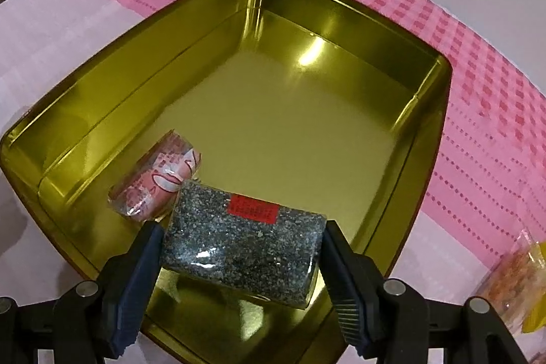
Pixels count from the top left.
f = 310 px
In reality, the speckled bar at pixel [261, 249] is 32mm wide.
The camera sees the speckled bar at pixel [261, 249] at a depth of 103mm.
